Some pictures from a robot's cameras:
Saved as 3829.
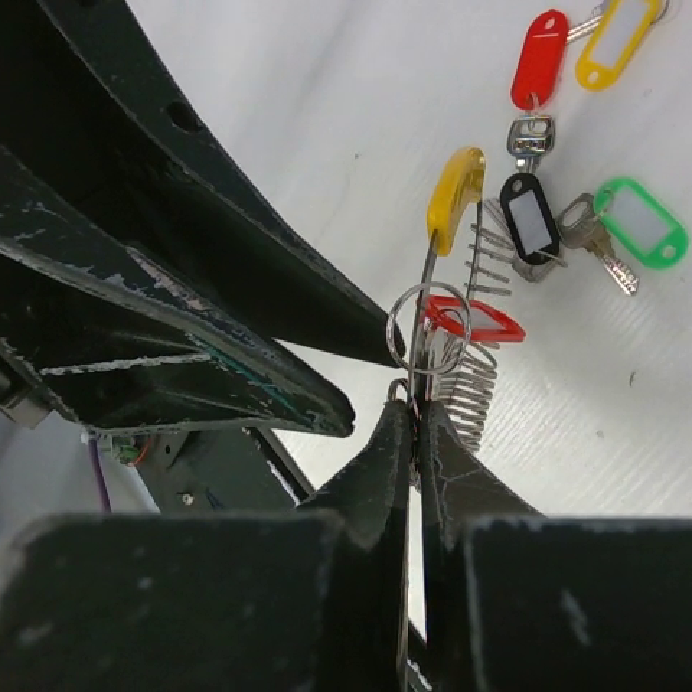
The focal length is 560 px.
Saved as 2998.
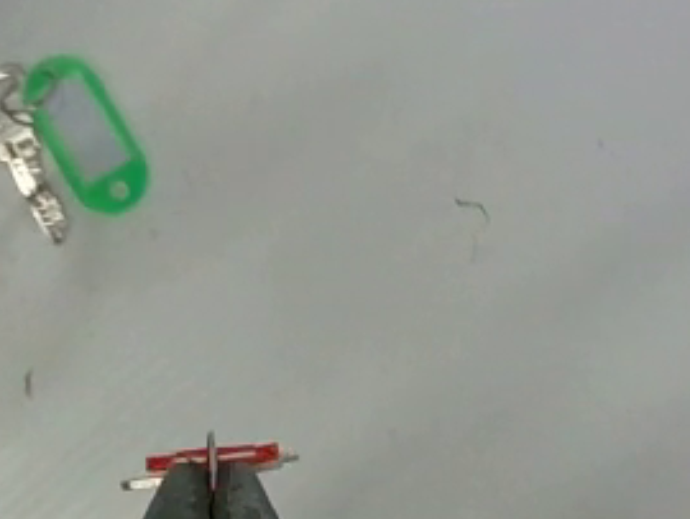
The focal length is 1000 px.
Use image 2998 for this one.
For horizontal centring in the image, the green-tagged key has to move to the right.
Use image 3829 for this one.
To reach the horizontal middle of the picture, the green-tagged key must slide left.
